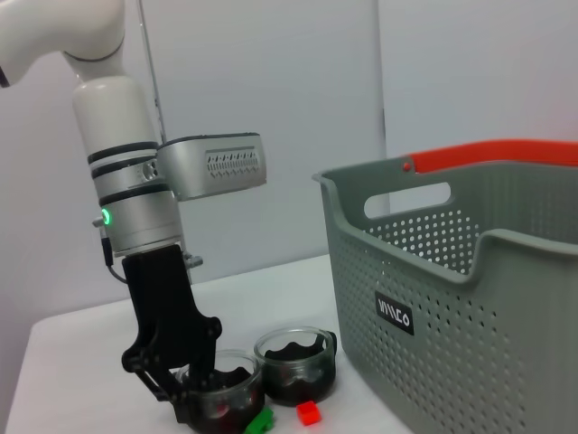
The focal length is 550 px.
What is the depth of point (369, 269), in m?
0.469
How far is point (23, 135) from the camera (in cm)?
77.8
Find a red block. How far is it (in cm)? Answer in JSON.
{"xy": [308, 411], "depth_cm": 49.4}
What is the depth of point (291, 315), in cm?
73.0
